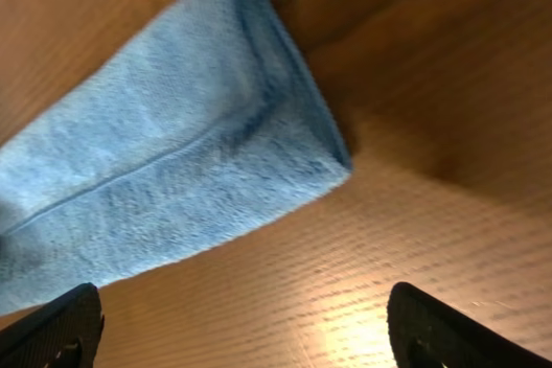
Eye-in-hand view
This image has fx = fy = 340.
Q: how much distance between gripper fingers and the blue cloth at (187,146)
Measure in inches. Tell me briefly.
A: Around 3.6 in to the blue cloth.
